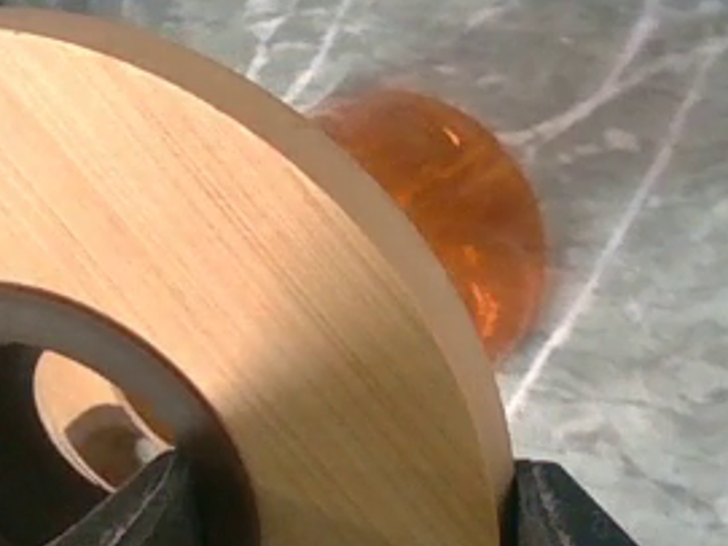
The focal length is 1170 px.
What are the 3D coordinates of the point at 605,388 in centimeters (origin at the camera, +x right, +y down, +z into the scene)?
(6.8, 3.3, 32.4)

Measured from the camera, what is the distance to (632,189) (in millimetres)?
313

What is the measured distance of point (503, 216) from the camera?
1.040ft

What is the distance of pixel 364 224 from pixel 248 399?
0.085 feet

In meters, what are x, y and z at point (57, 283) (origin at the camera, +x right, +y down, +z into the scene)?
(-0.035, 0.001, 0.136)

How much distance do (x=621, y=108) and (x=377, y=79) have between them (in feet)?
0.225

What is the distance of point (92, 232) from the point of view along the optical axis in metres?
0.132

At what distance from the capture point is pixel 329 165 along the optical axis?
0.127 meters

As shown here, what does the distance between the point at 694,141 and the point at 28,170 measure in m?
0.215

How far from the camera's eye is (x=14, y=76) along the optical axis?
0.128 meters

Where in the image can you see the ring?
(55,364)

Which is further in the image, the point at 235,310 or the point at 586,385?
the point at 586,385

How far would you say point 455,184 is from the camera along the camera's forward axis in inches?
12.46

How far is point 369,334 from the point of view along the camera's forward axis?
12.7 cm

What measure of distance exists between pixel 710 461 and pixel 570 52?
0.118 meters

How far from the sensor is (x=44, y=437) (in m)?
0.173
